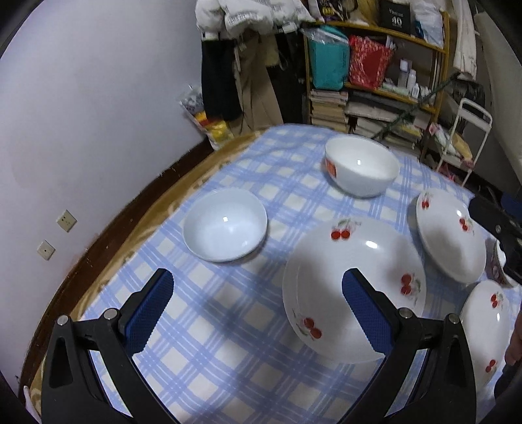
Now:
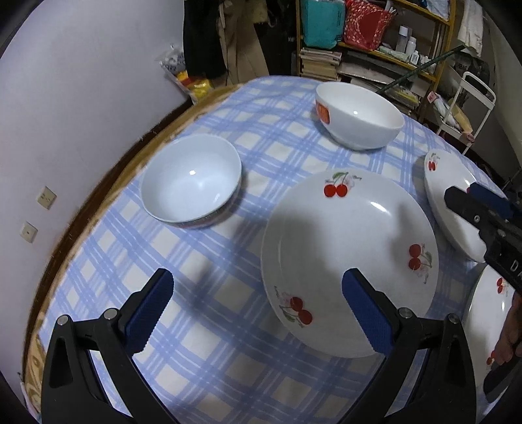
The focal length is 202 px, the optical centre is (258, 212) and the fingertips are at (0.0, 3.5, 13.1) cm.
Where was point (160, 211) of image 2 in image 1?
[198, 250]
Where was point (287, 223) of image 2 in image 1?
[302, 261]
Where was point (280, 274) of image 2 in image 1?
[297, 301]
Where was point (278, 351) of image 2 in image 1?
[294, 362]
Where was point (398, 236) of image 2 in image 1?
[392, 268]
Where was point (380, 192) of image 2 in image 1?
[377, 234]
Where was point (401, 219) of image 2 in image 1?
[394, 254]
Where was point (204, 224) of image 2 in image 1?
[235, 262]
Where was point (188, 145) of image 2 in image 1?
[221, 196]
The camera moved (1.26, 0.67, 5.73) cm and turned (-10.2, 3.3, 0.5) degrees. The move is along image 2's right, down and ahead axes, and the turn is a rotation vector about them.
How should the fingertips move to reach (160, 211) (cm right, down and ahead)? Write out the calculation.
In image 1: (198, 250)
Lens distortion: too large to triangulate
Estimated depth ≈ 20.2 cm
Right of the camera ≈ -10.6 cm
Down from the camera ≈ -0.1 cm
From the fingertips = (right, down, depth) - fingertips = (-10.6, -0.1, 20.2) - (0.0, 3.5, 13.1) = (-10.6, -3.6, 7.1) cm
Is that point where the fingertips would close? no
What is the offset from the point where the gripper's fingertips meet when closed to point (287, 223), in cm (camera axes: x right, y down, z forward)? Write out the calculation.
In image 1: (302, 261)
Lens distortion: small
Without the rotation = (302, 261) rotated by (10.2, -3.3, -0.5) degrees = (289, 223)
Parallax in x = 289 - 287 = 2 px, too small to triangulate
Estimated depth ≈ 19.3 cm
Right of the camera = (x - centre x) × depth / focal length = (287 - 258) × 19.3 / 202 = 2.8 cm
Down from the camera = (y - centre y) × depth / focal length = (223 - 212) × 19.3 / 202 = 1.1 cm
From the fingertips = (right, down, depth) - fingertips = (2.8, 1.1, 19.3) - (0.0, 3.5, 13.1) = (2.8, -2.4, 6.2) cm
Is that point where the fingertips would close? no
